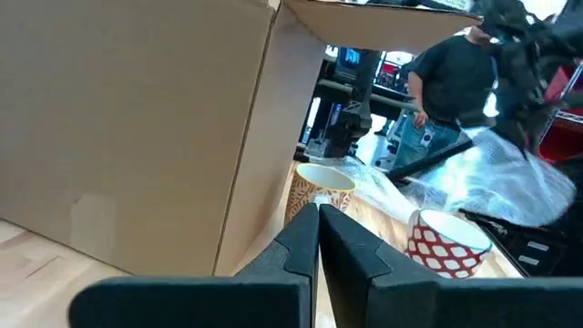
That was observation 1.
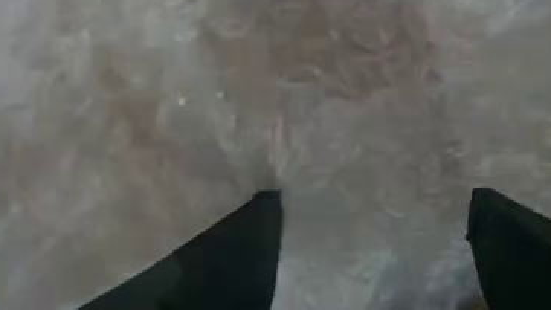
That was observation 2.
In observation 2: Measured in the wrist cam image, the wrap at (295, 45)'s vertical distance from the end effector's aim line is 1.4 in up.
